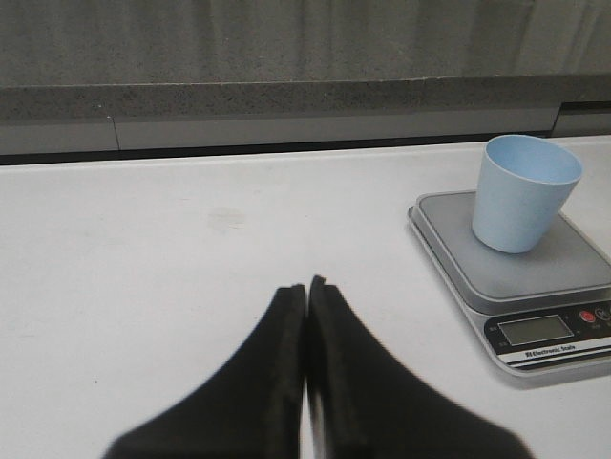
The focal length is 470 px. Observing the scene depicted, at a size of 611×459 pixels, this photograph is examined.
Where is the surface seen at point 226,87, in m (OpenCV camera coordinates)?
(-0.091, -0.138, 0.537)

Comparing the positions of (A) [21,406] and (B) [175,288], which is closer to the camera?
(A) [21,406]

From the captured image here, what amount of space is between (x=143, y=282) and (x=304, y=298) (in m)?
0.334

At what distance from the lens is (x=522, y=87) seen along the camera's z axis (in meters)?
0.606

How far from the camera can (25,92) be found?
50.0 cm

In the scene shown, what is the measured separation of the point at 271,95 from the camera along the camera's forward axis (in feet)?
1.810

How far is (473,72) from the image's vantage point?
596 millimetres

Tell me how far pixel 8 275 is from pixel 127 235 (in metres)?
0.104

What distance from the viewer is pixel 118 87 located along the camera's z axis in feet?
1.692

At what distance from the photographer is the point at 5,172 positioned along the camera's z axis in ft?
1.770

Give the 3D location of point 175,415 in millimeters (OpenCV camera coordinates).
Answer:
(-18, 28, 64)

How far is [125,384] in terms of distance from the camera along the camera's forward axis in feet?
1.099

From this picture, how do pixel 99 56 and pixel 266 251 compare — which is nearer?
pixel 266 251

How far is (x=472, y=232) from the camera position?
43.5cm

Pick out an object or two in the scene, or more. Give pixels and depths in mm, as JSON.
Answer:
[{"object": "cup", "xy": [523, 196], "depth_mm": 367}]

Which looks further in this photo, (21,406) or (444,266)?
(444,266)

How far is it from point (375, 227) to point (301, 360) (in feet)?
1.328

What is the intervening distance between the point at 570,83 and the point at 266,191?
0.422m
